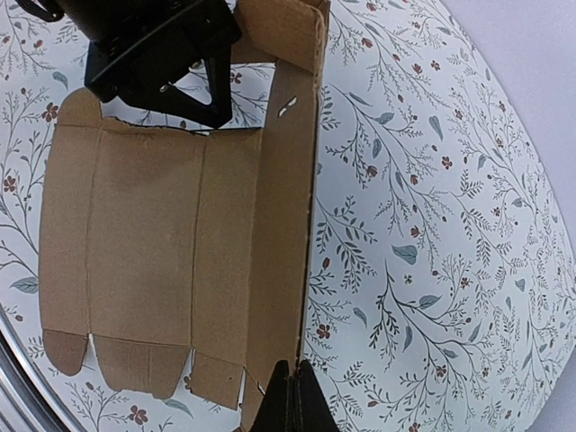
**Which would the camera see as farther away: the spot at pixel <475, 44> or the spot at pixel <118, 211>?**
The spot at pixel <475, 44>.

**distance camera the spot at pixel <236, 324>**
Approximately 21.0 centimeters.

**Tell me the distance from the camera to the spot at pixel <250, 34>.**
Approximately 13.4 centimeters.

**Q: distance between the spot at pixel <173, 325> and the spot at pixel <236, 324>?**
Approximately 4.8 centimeters.

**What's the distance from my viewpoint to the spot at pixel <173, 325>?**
Approximately 20.7 centimeters.

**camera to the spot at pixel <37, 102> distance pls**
Approximately 21.4 centimeters.

